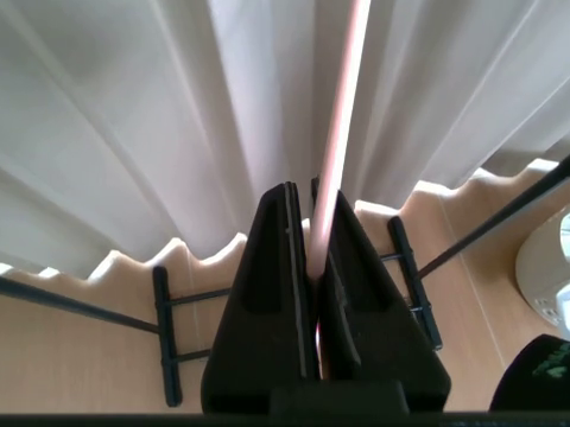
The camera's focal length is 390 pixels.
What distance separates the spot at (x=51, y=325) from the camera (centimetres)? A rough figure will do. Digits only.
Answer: 118
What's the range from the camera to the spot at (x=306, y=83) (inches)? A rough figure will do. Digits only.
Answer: 27
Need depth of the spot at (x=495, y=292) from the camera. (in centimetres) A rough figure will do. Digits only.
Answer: 118
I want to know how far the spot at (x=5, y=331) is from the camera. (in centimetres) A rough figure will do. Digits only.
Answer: 118
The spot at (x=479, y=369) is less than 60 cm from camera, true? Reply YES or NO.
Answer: NO
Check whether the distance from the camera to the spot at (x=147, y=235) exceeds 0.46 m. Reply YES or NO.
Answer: YES
